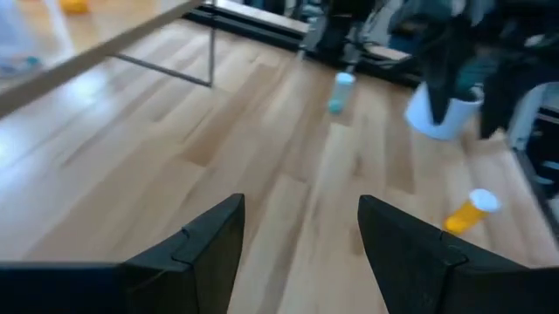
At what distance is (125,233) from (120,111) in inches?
7.61

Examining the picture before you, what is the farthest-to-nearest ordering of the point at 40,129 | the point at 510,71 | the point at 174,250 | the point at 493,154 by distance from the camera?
1. the point at 493,154
2. the point at 40,129
3. the point at 510,71
4. the point at 174,250

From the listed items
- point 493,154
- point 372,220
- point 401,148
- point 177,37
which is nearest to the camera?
point 372,220

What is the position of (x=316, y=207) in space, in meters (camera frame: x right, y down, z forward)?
(0.041, 0.057, 0.335)

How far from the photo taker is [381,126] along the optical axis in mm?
475

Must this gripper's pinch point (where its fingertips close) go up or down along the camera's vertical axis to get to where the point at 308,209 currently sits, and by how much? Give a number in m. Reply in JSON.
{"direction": "down", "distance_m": 0.040}

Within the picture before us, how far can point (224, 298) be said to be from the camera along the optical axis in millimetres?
81

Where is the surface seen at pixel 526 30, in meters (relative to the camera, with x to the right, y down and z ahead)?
(0.204, -0.107, 0.234)

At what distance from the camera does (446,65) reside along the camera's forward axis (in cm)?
27.1

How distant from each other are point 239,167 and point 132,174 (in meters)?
0.123

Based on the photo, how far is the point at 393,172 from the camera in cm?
40.1

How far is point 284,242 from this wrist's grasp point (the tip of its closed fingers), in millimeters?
199

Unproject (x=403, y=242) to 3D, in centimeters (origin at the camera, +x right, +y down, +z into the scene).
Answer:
(3.2, 2.2, 7.5)

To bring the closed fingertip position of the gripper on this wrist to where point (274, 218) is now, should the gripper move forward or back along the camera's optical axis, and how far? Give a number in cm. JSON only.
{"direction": "forward", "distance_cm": 20.4}

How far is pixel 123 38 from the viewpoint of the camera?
0.246 metres

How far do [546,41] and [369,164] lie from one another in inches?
8.64

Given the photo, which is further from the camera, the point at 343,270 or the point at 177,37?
the point at 177,37

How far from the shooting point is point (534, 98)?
0.498 metres

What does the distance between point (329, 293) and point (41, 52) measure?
30.9 centimetres

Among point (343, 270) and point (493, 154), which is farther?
point (493, 154)

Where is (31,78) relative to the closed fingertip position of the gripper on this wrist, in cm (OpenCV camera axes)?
(-17.4, -7.2, 7.4)

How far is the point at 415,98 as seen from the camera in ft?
1.632

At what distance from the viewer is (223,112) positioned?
16.72 inches

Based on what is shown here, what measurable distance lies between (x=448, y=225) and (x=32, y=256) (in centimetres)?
43.3

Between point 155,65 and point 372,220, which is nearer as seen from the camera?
point 372,220

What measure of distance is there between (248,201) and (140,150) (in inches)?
5.90

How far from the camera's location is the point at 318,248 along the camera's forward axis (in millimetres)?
299
